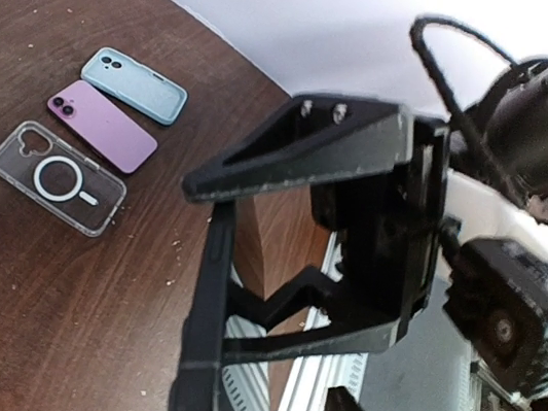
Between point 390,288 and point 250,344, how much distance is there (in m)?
0.067

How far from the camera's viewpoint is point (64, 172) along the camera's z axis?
1.101 feet

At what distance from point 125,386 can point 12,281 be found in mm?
148

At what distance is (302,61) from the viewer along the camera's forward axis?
26.95 inches

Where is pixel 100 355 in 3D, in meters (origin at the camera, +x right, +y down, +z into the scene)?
(-0.165, 0.141, 0.279)

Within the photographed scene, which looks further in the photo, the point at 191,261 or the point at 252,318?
the point at 191,261

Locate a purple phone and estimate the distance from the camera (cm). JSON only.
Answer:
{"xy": [103, 126], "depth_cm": 38.4}

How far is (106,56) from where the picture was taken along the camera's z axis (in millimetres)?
437

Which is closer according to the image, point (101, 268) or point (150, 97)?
point (101, 268)

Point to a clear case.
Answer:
(59, 178)

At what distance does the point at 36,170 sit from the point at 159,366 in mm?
245

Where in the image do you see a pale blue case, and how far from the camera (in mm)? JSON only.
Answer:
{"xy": [134, 86], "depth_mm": 443}

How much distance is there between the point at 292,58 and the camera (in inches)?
27.00

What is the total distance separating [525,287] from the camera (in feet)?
0.271

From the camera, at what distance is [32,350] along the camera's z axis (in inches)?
9.49

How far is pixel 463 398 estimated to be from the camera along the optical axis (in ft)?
1.985

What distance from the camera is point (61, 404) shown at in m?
0.234

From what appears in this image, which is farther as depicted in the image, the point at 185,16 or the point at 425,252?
the point at 185,16

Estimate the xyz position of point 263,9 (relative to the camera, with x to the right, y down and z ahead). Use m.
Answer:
(-0.020, -0.398, 0.630)

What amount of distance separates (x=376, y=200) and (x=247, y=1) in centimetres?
63.7
